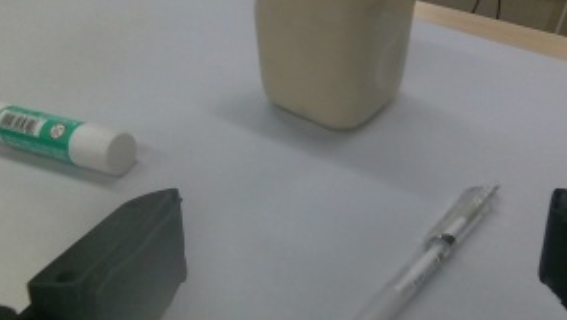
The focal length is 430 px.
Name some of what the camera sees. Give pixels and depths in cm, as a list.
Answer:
- cup [330,28]: 22.9 cm
- pen [409,285]: 18.2 cm

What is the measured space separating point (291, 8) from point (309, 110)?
6.5 centimetres

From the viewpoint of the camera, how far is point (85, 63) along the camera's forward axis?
1.188ft

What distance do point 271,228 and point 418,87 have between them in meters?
0.170

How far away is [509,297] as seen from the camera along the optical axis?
0.179 meters

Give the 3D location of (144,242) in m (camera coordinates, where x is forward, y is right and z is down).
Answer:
(0.076, -0.024, 0.015)

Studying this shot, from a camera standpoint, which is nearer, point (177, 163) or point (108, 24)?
point (177, 163)

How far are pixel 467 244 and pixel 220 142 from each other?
159 mm

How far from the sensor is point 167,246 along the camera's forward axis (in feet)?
0.280

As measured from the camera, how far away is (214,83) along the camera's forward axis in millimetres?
330

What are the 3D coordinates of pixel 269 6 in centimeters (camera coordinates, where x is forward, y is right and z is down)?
(24.5, -0.7, -8.6)

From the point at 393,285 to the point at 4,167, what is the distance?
234 millimetres

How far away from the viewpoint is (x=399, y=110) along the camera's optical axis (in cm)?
29.2

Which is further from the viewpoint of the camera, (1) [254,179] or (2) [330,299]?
(1) [254,179]

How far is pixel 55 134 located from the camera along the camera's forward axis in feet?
0.819

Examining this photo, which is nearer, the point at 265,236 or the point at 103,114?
the point at 265,236

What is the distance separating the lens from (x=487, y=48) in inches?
14.01

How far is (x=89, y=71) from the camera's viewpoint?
0.351 m
